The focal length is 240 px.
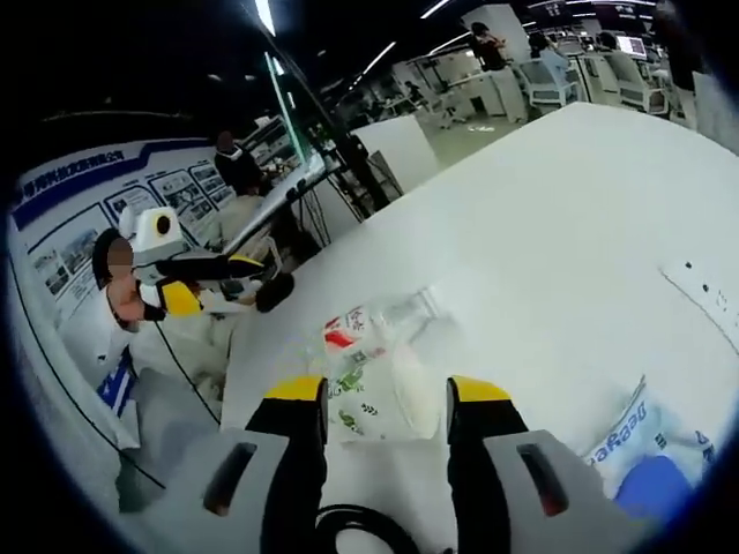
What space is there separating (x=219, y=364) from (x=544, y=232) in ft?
2.617

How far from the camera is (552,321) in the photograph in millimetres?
164

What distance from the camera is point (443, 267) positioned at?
28.3 cm

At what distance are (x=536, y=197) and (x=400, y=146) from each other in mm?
1669

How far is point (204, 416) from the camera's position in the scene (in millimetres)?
264

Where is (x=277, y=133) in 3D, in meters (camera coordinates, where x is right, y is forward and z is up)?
(-2.137, 4.106, 2.792)

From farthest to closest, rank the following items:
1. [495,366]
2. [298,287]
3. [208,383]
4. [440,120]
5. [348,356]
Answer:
[440,120] > [208,383] > [298,287] > [348,356] > [495,366]

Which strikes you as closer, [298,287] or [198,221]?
[298,287]

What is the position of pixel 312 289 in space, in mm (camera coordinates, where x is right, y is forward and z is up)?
(-119, 406, -34)

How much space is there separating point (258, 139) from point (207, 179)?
1696mm

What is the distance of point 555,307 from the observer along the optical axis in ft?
0.558

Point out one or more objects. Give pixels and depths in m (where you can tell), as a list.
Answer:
- strip (700, 289)
- packet (647, 450)
- cup (387, 404): 0.132 m

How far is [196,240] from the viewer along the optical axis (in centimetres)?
226.4

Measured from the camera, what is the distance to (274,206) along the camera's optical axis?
39.3cm

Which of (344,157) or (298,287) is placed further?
(344,157)

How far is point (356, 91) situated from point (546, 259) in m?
5.459

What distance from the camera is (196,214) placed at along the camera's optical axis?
2.430 meters

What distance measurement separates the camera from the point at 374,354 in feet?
0.640
